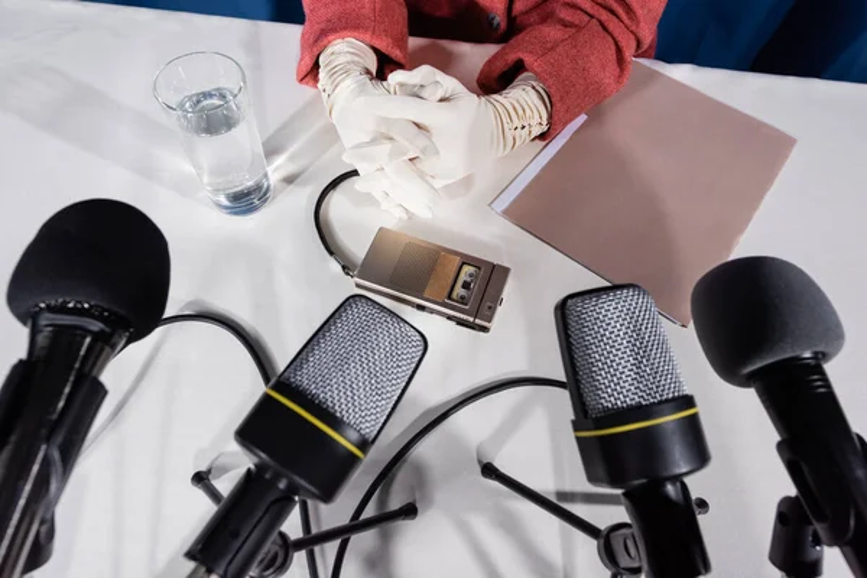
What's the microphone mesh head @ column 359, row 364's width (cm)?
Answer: It measures about 5.4 cm.
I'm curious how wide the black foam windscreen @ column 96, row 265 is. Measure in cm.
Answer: Roughly 7.6 cm.
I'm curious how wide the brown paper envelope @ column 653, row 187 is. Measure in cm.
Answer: It measures about 20.9 cm.
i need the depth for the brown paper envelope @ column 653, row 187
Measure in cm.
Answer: The brown paper envelope @ column 653, row 187 sits about 64.4 cm away.
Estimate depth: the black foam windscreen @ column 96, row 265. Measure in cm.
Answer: Maybe 40.1 cm.
